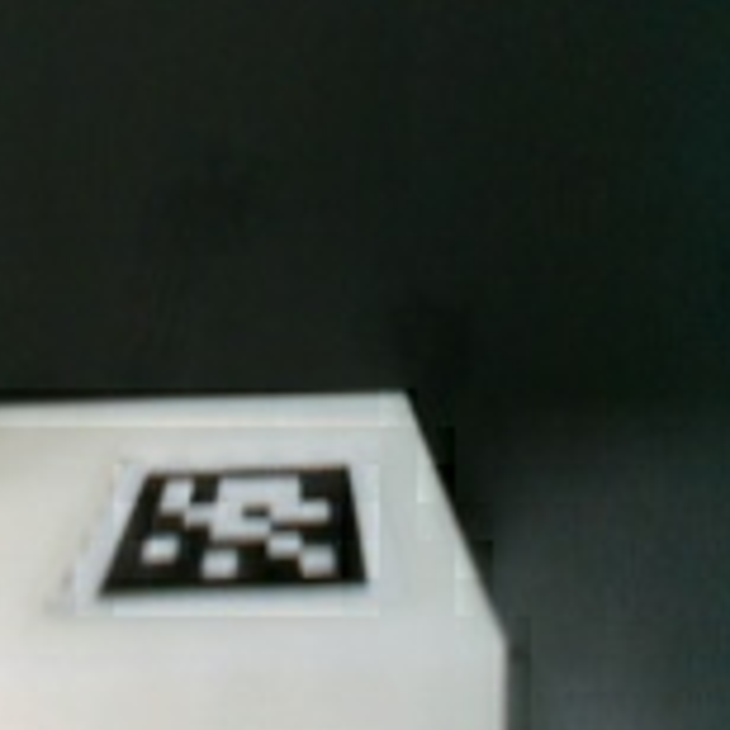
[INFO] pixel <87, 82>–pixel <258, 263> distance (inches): 1
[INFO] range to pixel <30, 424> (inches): 3
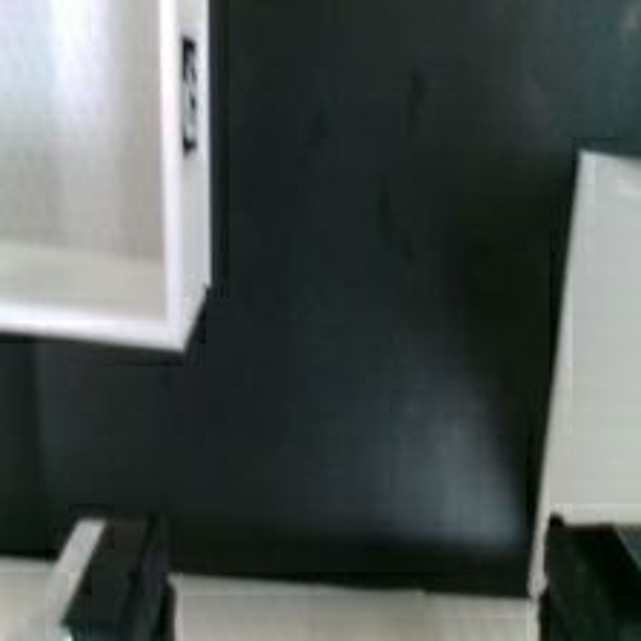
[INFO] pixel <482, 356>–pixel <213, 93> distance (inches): 5
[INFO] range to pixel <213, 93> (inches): 7
